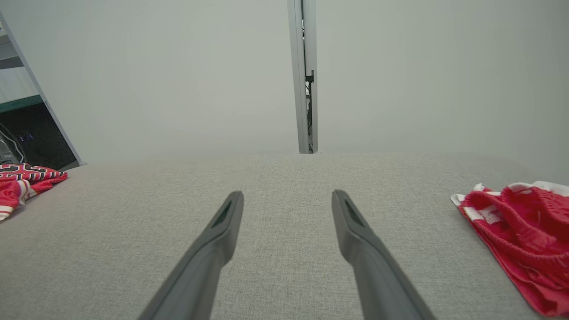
For the point at 517,50 and the point at 42,220, whose distance to the camera is larger? the point at 517,50
What is the distance between the camera and the point at 323,181? 0.345 m
In this picture, how far from the camera is the point at 145,238? 0.263 m
Between the point at 454,71 and the point at 477,290, which is further from where the shot was taken? the point at 454,71
The point at 523,192 is how far from the camera? 0.221 m
The point at 42,220 from the point at 523,192, distance? 0.638 m
